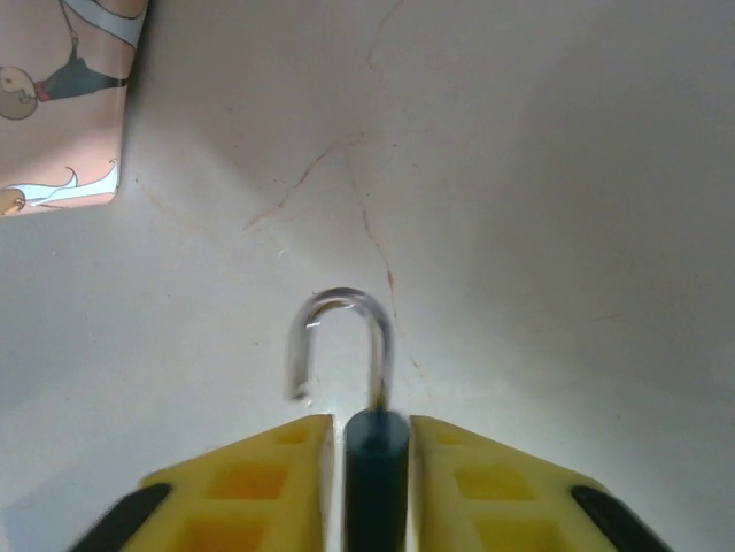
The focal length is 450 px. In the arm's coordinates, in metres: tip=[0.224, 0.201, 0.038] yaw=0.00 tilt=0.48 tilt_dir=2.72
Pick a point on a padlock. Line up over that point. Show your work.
Padlock: at (376, 434)
Spot straight below the gripper: (415, 380)
Gap right in the image ~ 0.006 m, after correcting for the viewing angle (in raw pixels, the point is left of the landing spot)
Gap up in the image ~ 0.010 m, after correcting for the viewing angle (in raw pixels, the point is below the landing spot)
Image right, in the arm's axes = (cos(yaw), sin(yaw)) = (cos(0.00), sin(0.00)) = (1.000, 0.000)
Image up, in the arm's axes = (-sin(yaw), cos(yaw)) = (0.000, 1.000)
Move = gap right * image right + gap up * image up = 0.006 * (1.000, 0.000) + 0.010 * (0.000, 1.000) = (0.006, 0.010) m
Goal = tip + move = (0.224, 0.201) + (0.006, 0.010) = (0.230, 0.211) m
Length of the move = sqrt(0.006**2 + 0.010**2) = 0.012 m
Lined up before moving (within 0.02 m)? 0.012 < 0.02, so yes
